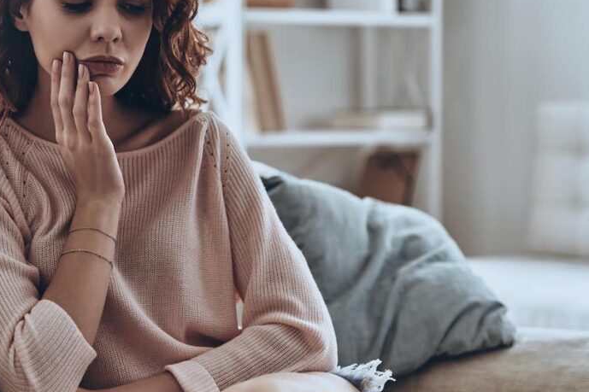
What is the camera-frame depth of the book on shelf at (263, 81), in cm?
347.5
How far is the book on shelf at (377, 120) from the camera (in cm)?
362.5
